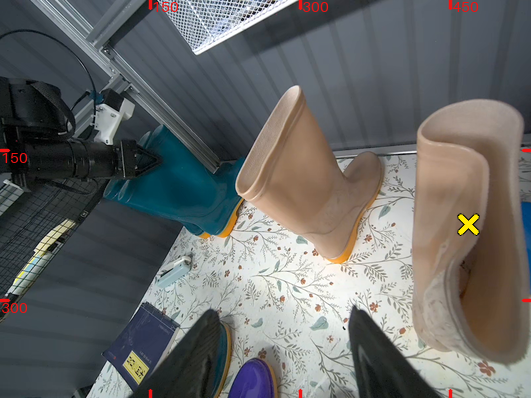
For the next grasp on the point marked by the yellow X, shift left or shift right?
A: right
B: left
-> A
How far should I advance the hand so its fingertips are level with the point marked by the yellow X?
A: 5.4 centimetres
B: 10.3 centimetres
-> A
